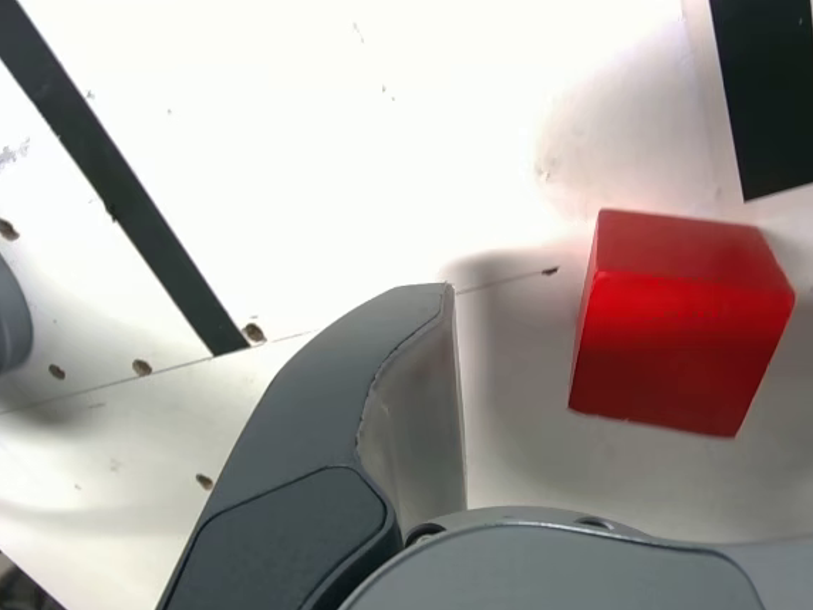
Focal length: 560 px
Input: To grab the straight black tape strip from the side while staying clear of the red cube near 680,340, approach from its left or right side, camera's view?
Output: left
Input: If you stood facing the lens, would the red cube near 680,340 be on your right compared to the straight black tape strip?
Output: no
Input: If the only one of the red cube near 680,340 and the straight black tape strip left unmoved is the one nearest the lens, is the red cube near 680,340 left unmoved?
Output: yes
Input: If a point cloud filter discards everything beyond a cutoff distance, which of the red cube near 680,340 or the straight black tape strip could survive while the other is cut?
Output: the red cube
Input: Picture a shutter sliding up over the image from the bottom. Which gets covered first: the red cube near 680,340 or the straight black tape strip?
Output: the red cube
